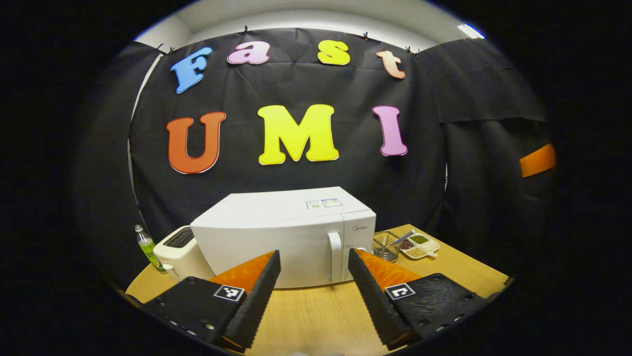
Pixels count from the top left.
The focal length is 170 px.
Tell me if the point at (363,134) is nearer to the camera than 90 centimeters.
[A] Yes
[B] No
A
Find the distance between the point at (286,166) and the camera.
[A] 268.9 centimeters
[B] 65.0 centimeters
[C] 132.2 centimeters
[D] 547.0 centimeters
B
distance camera the point at (373,289)
[A] 4.1 centimeters
[B] 1.3 centimeters
[C] 2.3 centimeters
[D] 7.1 centimeters
D
Give an estimate of the distance between the point at (323,148) and the point at (223,73).
[A] 63.2 centimeters
[B] 34.4 centimeters
[C] 18.7 centimeters
[D] 10.2 centimeters
A
How far is the point at (388,183) away from the point at (373,289)?
[A] 71.2 centimeters
[B] 106.3 centimeters
A
depth of the point at (354,128)
[A] 32.2 centimeters
[B] 68.2 centimeters
B
What's the camera depth reading for the point at (223,73)?
[A] 117.7 centimeters
[B] 52.0 centimeters
[C] 78.3 centimeters
[D] 177.0 centimeters
B
